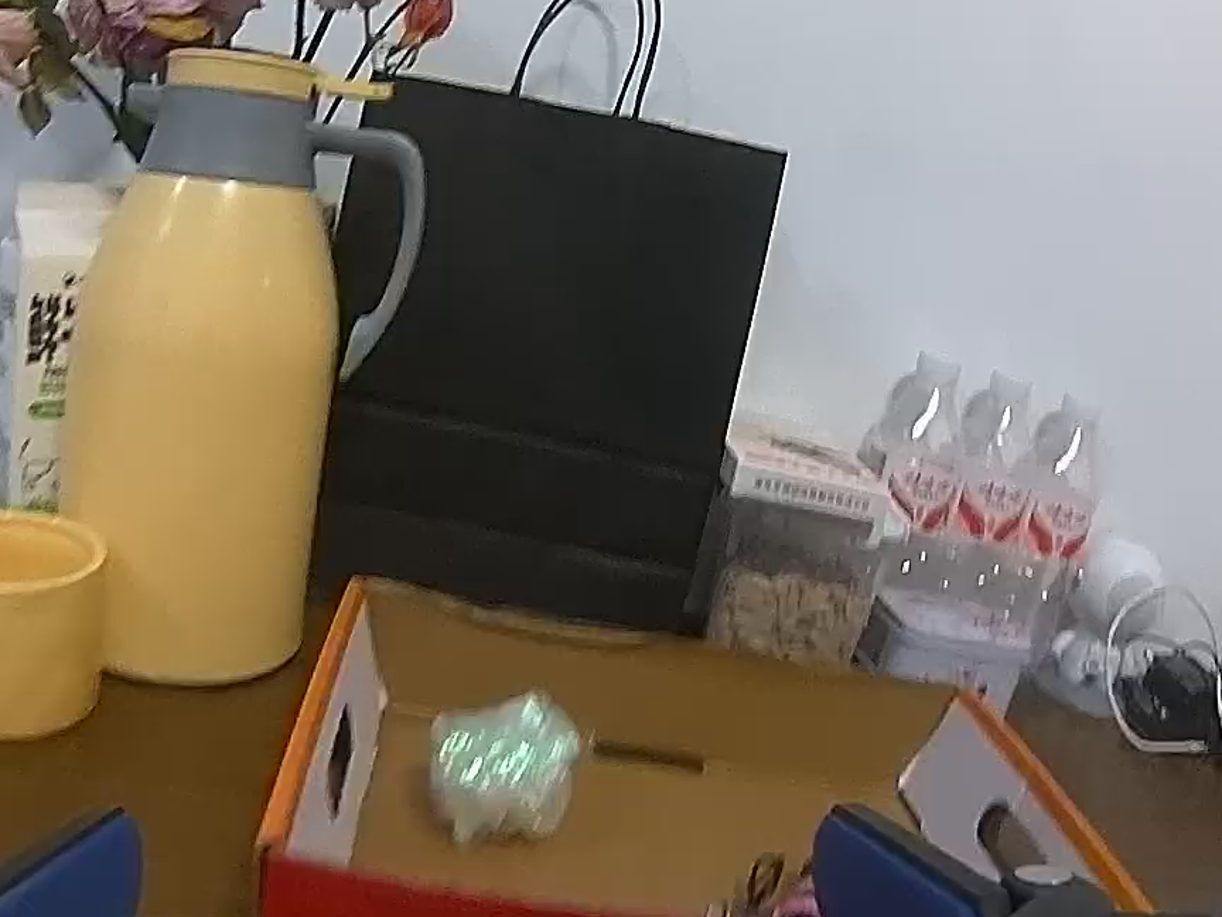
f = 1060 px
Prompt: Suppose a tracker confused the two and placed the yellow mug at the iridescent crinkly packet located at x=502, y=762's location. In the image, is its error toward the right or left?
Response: Right.

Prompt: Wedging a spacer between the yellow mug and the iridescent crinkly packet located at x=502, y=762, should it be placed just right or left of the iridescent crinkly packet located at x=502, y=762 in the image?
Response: Left.

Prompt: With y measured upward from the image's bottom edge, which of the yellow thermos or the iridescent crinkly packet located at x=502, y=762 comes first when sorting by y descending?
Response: The yellow thermos.

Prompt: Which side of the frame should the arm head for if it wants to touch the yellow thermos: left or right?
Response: Left.

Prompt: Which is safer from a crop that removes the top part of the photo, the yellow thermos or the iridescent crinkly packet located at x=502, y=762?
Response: The iridescent crinkly packet.

